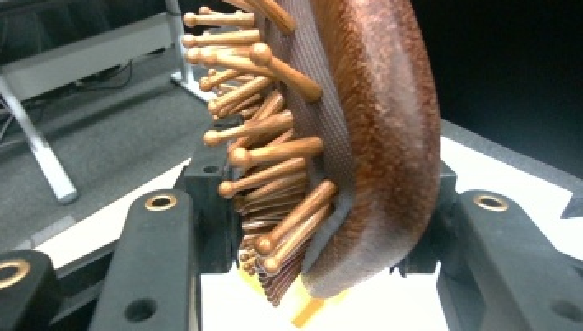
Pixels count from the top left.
**How far from the camera would you say the surface at (35, 162) is? Measure in m.**
I'd estimate 1.45 m.

**The surface at (83, 160): less than 3 m from camera?**
Yes

**How much farther away does the surface at (0, 68) sit than the surface at (170, 239)? Measure in m.**
About 1.16 m.

**Which one's further back, the surface at (101, 13) or the surface at (78, 307)?**
I think the surface at (101, 13).

**What is the Euclidean distance between the surface at (83, 160) and the surface at (78, 307)? Measure in m.**
I'd say 1.62 m.

**How far into the scene is the surface at (124, 279), counting from the camera? Measure in m.**
Somewhere near 0.06 m.

